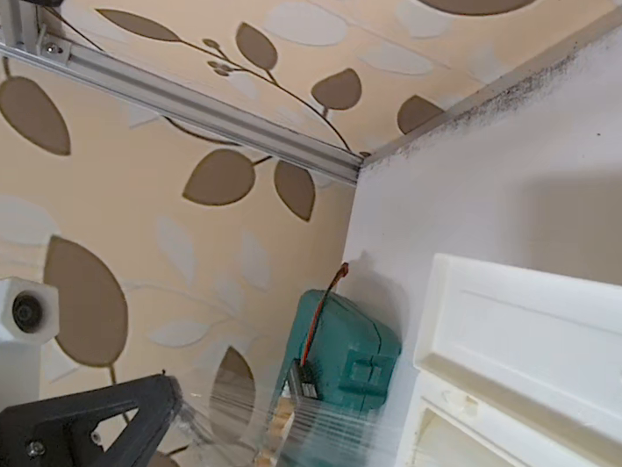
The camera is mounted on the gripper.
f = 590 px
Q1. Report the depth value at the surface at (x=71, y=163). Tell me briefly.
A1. The range from the camera to the surface at (x=71, y=163) is 78.8cm.

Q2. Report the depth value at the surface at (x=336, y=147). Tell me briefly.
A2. The range from the camera to the surface at (x=336, y=147) is 86.6cm.

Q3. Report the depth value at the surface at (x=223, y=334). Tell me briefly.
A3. The range from the camera to the surface at (x=223, y=334) is 82.1cm.

